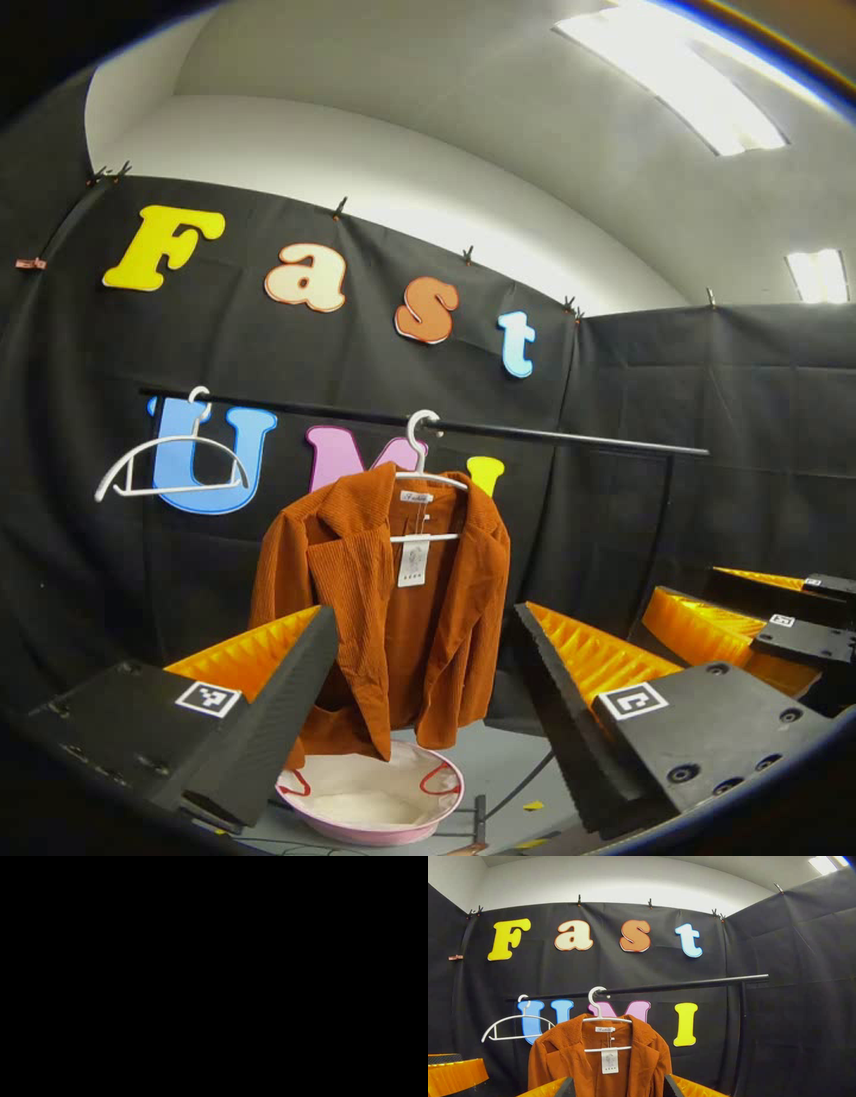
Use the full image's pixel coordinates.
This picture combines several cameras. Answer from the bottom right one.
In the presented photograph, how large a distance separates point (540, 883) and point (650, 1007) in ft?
5.568

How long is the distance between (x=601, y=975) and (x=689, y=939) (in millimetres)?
672

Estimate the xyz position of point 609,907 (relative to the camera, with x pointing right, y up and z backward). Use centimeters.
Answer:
(-20.3, 52.1, -115.4)

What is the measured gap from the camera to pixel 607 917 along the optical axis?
1127 millimetres

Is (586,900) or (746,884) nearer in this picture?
(586,900)

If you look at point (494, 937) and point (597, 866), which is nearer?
point (494, 937)

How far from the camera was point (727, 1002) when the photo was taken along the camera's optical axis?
1183 millimetres

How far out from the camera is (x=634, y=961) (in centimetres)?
109.5

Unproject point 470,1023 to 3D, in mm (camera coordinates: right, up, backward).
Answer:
(-952, -279, -685)

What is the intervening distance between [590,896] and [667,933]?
2.009ft

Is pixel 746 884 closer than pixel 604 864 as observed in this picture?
No

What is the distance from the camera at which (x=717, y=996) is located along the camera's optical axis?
1179 mm

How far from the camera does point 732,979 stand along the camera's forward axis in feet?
1.206

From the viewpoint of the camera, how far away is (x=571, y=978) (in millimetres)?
959

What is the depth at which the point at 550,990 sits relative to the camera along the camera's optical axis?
0.904 metres

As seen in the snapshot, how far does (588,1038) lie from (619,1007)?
0.548 metres

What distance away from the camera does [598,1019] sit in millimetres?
448
